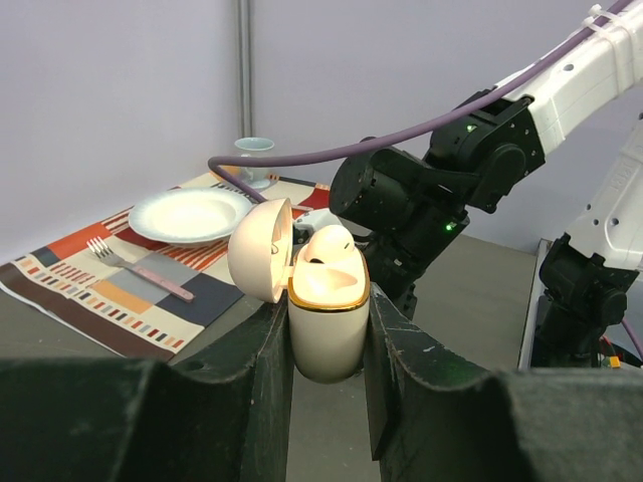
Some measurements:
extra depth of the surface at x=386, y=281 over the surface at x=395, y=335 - 0.268 m
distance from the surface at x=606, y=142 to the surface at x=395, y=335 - 0.749 m
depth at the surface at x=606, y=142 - 0.656 m
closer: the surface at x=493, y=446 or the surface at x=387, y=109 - the surface at x=493, y=446
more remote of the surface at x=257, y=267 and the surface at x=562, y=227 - the surface at x=562, y=227
